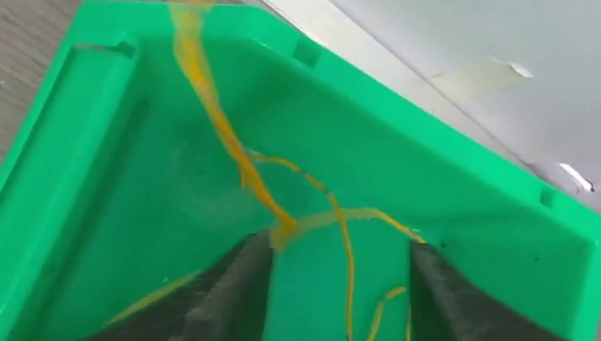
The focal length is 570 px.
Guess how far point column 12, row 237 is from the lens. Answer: ~5.8 in
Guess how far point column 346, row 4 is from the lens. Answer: ~10.0 in
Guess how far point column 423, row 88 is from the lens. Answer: ~10.8 in
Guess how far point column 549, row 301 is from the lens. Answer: ~7.2 in
